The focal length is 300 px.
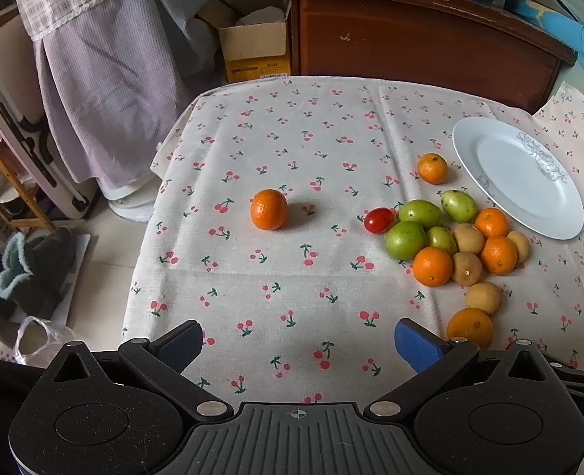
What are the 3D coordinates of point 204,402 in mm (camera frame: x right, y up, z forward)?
(-22, -40, 62)

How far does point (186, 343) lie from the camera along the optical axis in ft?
0.38

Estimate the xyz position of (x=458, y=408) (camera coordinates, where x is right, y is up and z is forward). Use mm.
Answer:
(39, -40, 53)

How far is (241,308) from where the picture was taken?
201 millimetres

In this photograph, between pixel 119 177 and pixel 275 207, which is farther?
pixel 119 177

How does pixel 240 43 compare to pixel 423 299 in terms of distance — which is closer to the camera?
pixel 423 299

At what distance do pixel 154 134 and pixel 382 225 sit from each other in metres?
0.49

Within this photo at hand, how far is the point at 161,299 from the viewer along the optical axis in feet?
0.67

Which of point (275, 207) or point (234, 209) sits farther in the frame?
point (234, 209)

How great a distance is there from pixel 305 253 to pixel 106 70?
0.48m

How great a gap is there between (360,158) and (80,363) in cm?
28.7

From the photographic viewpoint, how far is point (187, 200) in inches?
10.34

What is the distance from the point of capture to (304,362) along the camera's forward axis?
17.9 cm

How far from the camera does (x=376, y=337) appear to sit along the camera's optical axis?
0.19 metres

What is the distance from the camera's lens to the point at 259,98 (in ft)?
1.21

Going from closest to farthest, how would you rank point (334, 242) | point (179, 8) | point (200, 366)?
1. point (200, 366)
2. point (334, 242)
3. point (179, 8)

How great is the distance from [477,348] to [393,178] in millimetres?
218

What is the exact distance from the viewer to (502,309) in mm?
189

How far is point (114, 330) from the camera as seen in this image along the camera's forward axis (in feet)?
1.68

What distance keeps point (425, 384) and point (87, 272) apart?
75.6 cm

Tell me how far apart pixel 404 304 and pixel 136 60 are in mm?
538

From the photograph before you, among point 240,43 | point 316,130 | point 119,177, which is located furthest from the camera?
point 119,177

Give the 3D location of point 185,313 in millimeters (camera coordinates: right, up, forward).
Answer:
(-77, -54, 199)
